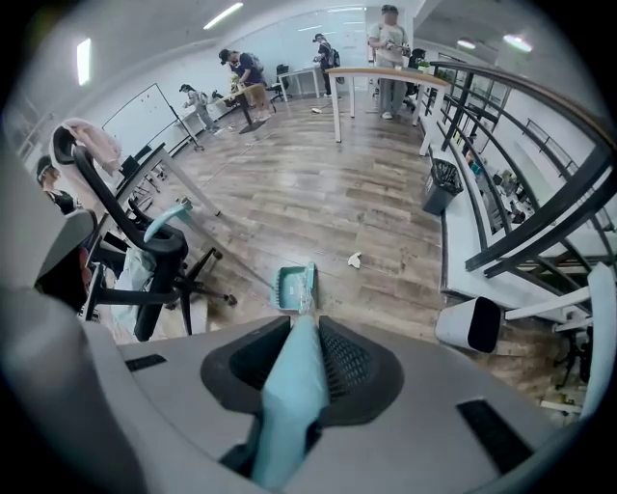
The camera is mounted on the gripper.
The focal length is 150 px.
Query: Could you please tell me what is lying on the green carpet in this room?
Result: The floor is not green carpet but greyish-brown wood-look planks, with a crumpled white scrap lying on it.
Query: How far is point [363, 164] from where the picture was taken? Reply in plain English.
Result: 1.17m or so.
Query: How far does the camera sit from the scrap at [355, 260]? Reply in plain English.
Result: Depth: 0.82m.
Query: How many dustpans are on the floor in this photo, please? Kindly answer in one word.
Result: One
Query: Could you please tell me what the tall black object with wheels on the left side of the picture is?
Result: It is a black office chair on casters.
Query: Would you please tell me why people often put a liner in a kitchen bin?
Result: A liner keeps the bin clean and makes the rubbish easier to carry out.
